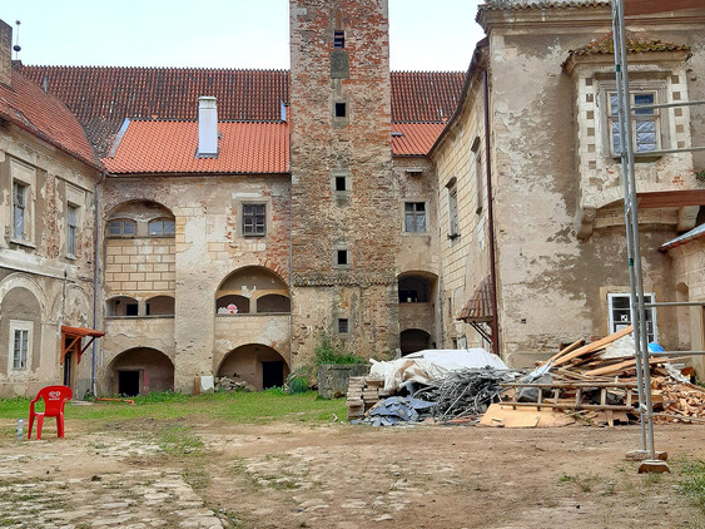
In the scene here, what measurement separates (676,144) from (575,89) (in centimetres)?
236

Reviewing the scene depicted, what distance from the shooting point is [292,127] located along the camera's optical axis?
25755mm

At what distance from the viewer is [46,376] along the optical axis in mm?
22071

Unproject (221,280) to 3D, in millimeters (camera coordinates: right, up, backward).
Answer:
(-4482, -533, -26373)

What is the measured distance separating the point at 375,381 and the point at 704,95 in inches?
377

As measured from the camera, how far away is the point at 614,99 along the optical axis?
15948mm

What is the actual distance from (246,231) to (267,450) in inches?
698

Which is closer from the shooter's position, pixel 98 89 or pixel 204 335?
pixel 204 335

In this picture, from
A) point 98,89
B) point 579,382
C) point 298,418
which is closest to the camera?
point 579,382

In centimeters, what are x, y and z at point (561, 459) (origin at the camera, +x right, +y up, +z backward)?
(220, -204, -809)

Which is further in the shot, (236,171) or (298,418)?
(236,171)

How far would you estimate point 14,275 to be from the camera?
67.8ft

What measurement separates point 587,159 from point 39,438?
11441 mm

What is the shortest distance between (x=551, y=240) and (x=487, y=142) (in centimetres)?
282

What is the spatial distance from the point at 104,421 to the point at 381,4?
17757 mm

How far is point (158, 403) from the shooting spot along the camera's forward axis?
2246 cm

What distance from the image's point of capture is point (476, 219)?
65.7 feet

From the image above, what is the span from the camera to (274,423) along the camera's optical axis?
13897 millimetres

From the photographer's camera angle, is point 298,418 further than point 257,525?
Yes

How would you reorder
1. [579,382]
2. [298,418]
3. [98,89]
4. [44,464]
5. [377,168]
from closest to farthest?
[44,464], [579,382], [298,418], [377,168], [98,89]

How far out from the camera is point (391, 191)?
25.8m

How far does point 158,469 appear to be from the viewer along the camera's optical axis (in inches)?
325

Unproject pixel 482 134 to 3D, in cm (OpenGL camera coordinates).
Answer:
(307, 306, -1817)
